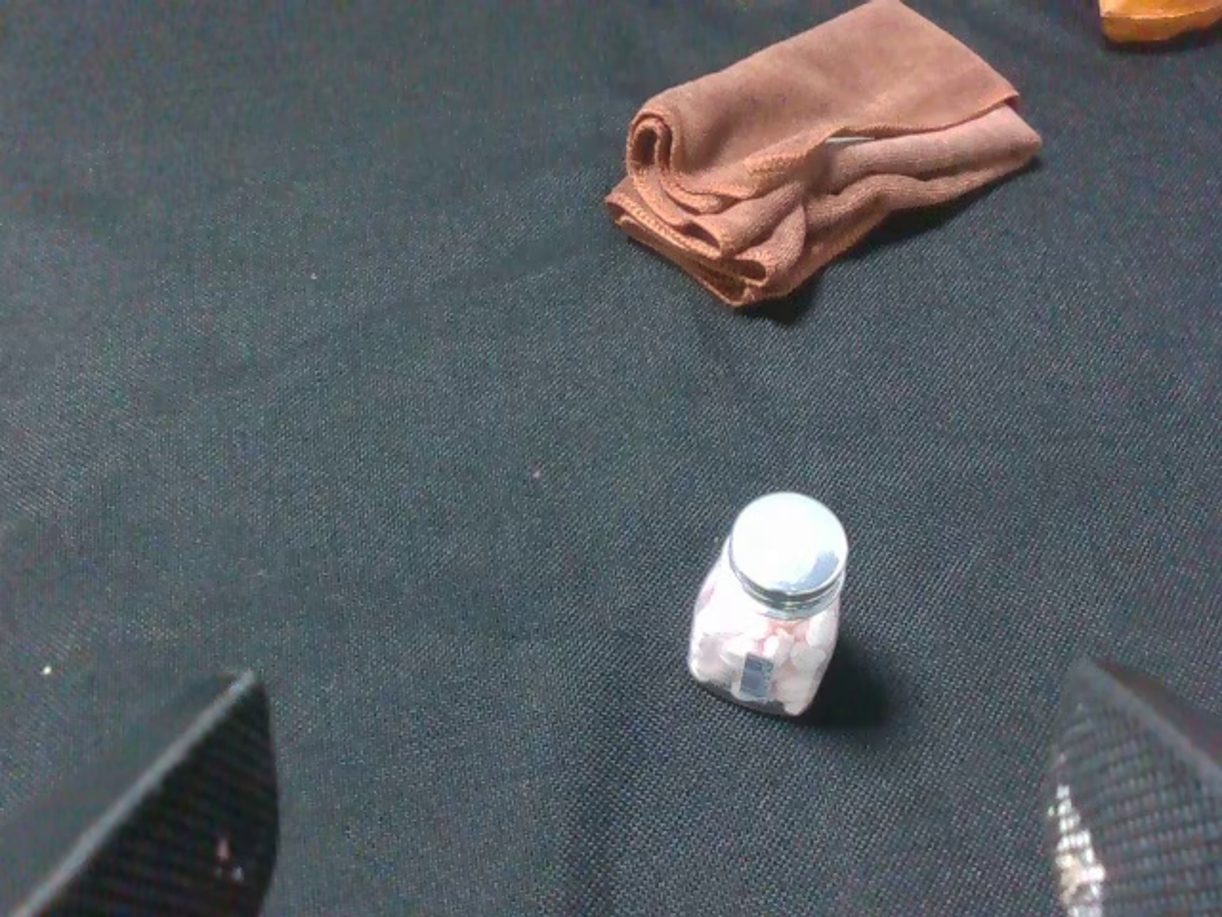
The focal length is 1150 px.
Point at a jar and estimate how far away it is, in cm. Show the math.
Location: (766, 619)
Edges: (709, 574), (836, 625)
Apparent size = sqrt((836 - 709)^2 + (625 - 574)^2) = 137 px
Real size ≈ 3.7 cm
Distance from the camera = focal length * real size / apparent size = 1150 * 3.7 / 137 = 31.1 cm
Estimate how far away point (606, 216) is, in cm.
48.3
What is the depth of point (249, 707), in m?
0.107
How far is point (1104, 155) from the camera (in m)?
0.504
